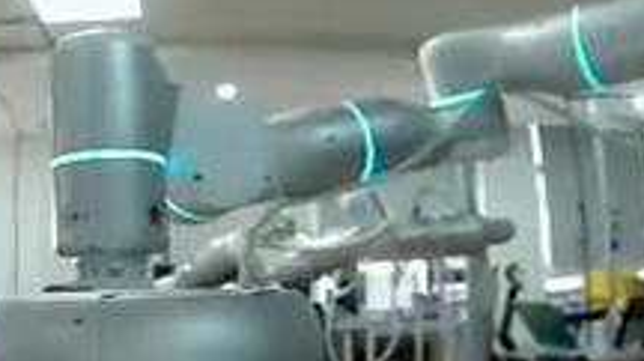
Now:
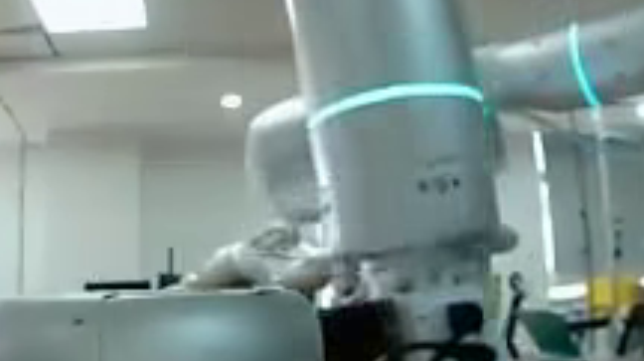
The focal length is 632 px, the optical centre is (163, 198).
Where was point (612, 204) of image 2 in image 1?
[610, 196]
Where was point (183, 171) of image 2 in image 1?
hidden
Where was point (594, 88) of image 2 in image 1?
[596, 70]
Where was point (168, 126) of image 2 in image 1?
hidden
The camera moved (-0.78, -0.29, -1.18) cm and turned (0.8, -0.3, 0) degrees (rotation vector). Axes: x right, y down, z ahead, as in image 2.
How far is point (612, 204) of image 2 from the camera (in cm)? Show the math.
Same point in image 1: (610, 196)
Lens distortion: too large to triangulate
Estimated depth ≈ 395.0 cm
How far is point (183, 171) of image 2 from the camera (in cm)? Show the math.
Same point in image 1: hidden, so can't triangulate
Estimated depth ≈ 505.5 cm
